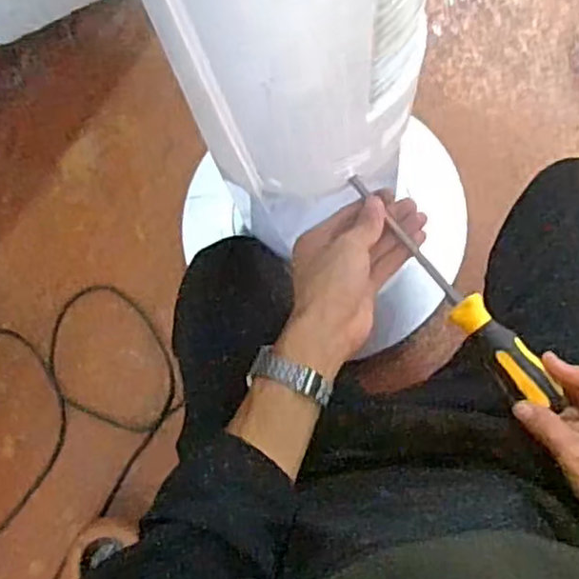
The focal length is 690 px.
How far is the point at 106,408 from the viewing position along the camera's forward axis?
0.851 m

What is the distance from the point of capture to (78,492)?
2.727 feet

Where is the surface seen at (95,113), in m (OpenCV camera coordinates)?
(-0.266, -0.233, 0.948)

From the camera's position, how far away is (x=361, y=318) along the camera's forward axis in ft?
1.667

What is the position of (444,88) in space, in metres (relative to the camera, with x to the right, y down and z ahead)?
(0.192, -0.250, 0.917)

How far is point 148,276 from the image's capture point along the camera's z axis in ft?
2.863

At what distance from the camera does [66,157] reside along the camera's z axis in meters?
0.926

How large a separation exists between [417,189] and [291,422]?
46.0cm

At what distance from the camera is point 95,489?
2.738 ft

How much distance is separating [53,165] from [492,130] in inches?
22.41

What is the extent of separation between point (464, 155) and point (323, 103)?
498 mm

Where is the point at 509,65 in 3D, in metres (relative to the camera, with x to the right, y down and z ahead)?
(0.274, -0.276, 0.918)

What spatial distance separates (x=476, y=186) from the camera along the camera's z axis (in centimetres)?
87.3

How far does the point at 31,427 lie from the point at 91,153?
1.196 ft

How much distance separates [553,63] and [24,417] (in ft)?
2.630

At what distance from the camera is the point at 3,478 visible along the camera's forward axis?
83.6 centimetres

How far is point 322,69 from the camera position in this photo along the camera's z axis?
1.319 feet
